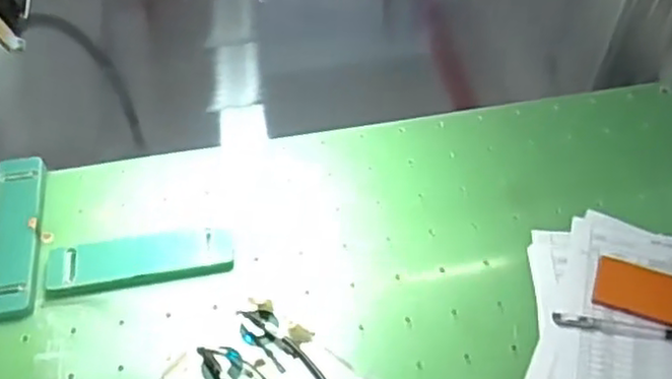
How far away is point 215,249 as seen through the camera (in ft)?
2.600

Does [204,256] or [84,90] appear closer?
[204,256]

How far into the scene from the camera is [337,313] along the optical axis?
0.749 m

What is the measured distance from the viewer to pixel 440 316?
2.432ft

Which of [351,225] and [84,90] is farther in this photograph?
[84,90]

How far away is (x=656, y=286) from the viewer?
746 millimetres

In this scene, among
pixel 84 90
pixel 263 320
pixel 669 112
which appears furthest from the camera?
pixel 84 90

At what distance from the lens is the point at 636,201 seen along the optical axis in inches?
31.73

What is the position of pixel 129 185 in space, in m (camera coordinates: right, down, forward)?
(-0.245, -0.005, 0.839)

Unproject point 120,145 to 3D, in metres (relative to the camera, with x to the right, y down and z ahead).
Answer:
(-0.504, -0.102, 1.647)

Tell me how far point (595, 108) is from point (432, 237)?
0.281m

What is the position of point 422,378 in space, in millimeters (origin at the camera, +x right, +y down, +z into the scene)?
(87, 188, 709)

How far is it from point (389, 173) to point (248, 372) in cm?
35.3

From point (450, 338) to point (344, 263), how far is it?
0.139 m

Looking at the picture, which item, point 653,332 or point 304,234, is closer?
point 653,332

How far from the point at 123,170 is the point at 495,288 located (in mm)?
453

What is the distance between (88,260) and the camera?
0.775 metres

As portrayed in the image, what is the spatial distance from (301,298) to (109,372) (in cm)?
21.0

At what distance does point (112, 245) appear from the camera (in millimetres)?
784

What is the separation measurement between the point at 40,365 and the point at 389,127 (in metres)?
0.475

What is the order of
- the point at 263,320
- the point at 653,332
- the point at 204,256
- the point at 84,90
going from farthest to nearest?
the point at 84,90 > the point at 204,256 > the point at 653,332 > the point at 263,320

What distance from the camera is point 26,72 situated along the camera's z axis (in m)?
1.383

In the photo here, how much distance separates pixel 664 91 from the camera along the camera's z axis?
0.889 metres
